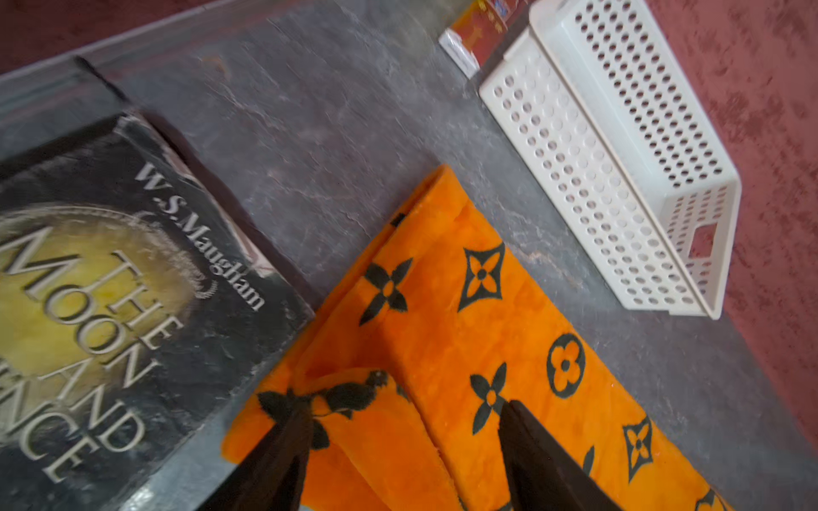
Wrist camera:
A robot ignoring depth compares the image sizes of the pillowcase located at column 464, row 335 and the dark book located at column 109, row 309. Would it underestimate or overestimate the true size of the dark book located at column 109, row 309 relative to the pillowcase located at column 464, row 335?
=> overestimate
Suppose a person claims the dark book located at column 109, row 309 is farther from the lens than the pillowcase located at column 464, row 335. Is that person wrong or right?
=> wrong
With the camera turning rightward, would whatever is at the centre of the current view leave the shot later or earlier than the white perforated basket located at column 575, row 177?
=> earlier
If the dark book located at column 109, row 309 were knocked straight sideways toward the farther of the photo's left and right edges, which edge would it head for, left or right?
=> right
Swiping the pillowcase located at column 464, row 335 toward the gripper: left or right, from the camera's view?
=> left
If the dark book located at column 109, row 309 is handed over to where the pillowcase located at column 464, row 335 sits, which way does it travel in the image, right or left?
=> right
